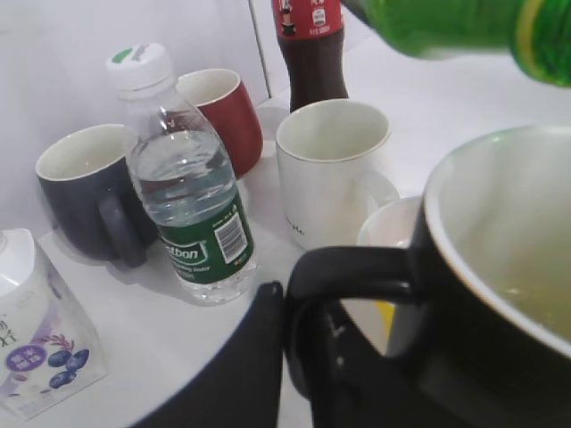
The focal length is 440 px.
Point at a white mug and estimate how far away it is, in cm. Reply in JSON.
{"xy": [330, 169], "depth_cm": 27.8}
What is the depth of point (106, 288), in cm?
34.3
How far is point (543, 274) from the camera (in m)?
0.14
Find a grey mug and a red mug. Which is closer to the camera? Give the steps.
Grey mug: at (84, 192), depth ≈ 31.7 cm
Red mug: at (222, 106), depth ≈ 39.1 cm
Depths: 31.7 < 39.1
Closer to the camera: grey mug
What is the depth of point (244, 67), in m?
0.52
